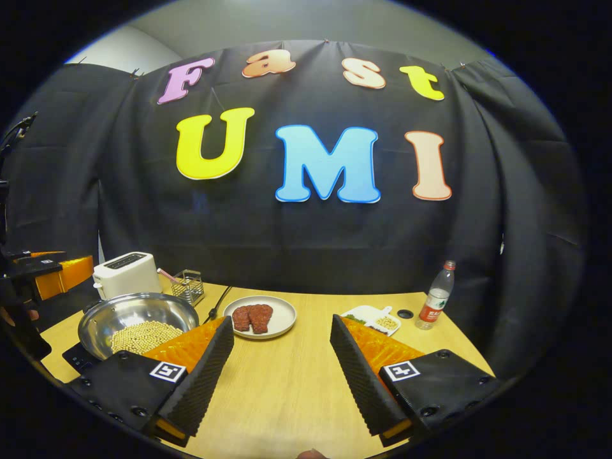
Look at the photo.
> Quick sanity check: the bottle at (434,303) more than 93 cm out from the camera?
No.
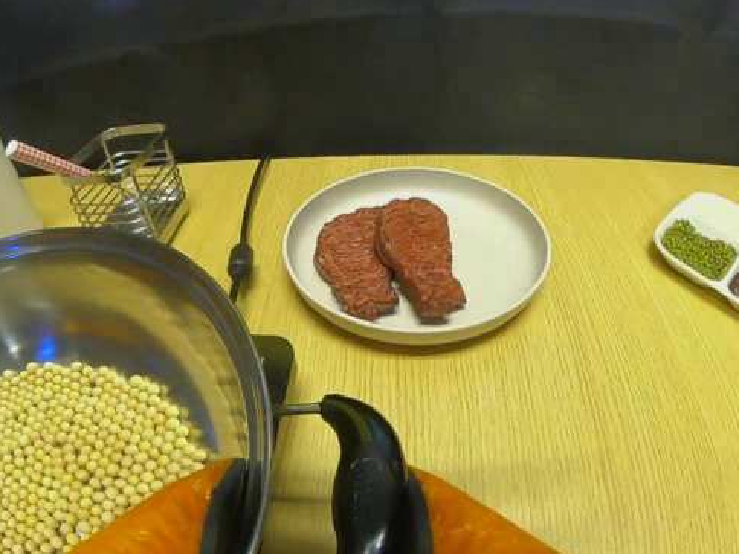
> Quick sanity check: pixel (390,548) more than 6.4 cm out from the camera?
Yes.
